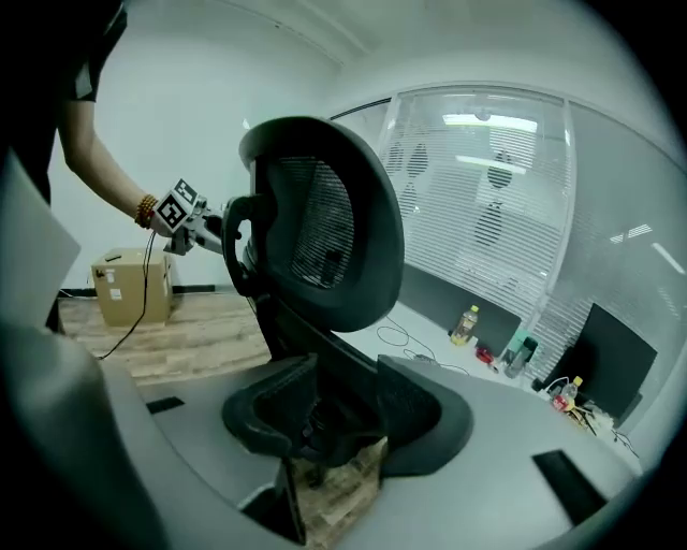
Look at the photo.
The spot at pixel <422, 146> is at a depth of 910 millimetres.
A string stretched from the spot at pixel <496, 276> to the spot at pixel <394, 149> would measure 1143 millimetres.
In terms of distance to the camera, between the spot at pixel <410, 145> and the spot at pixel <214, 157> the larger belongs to the spot at pixel <214, 157>.
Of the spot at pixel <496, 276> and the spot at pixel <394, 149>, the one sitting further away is the spot at pixel <394, 149>.
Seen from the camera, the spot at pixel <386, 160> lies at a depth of 1111 millimetres.
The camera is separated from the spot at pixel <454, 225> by 822 millimetres.
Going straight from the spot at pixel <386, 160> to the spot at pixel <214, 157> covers 1697 millimetres.
